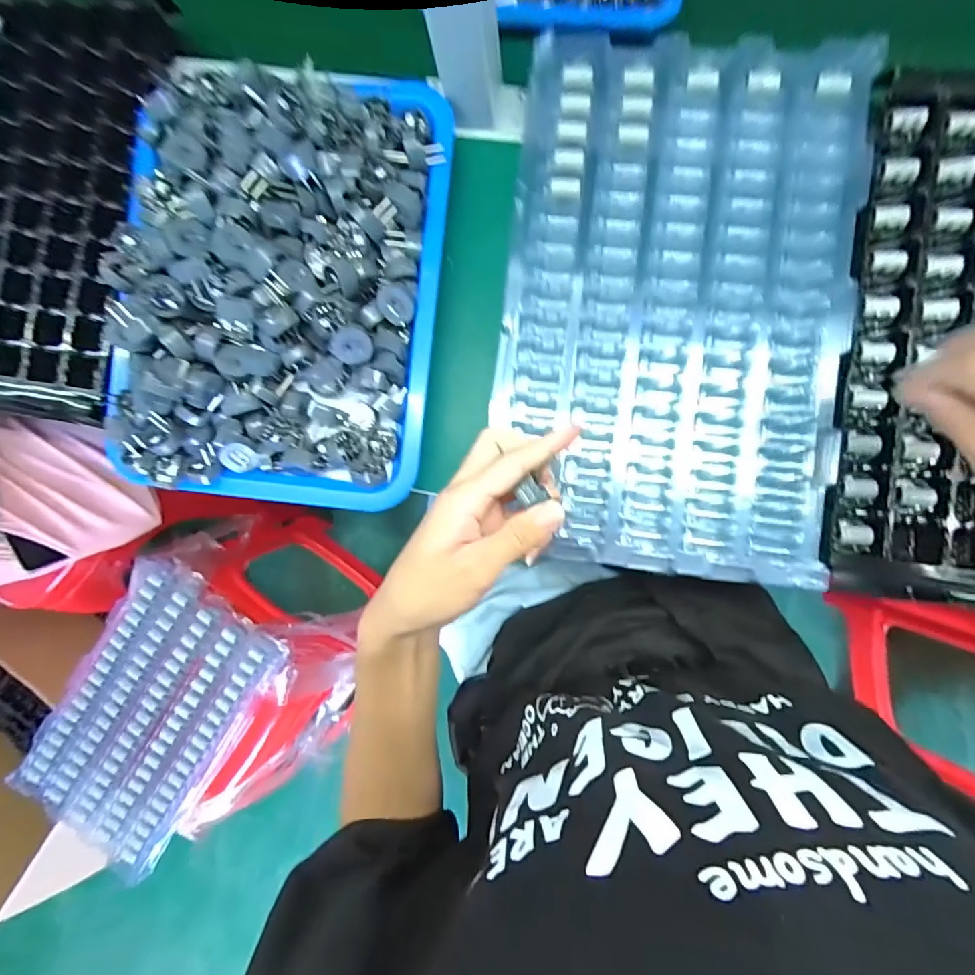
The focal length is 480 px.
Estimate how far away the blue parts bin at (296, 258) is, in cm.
37.4
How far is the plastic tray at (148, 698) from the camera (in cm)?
66.9
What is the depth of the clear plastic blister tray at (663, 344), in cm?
34.3
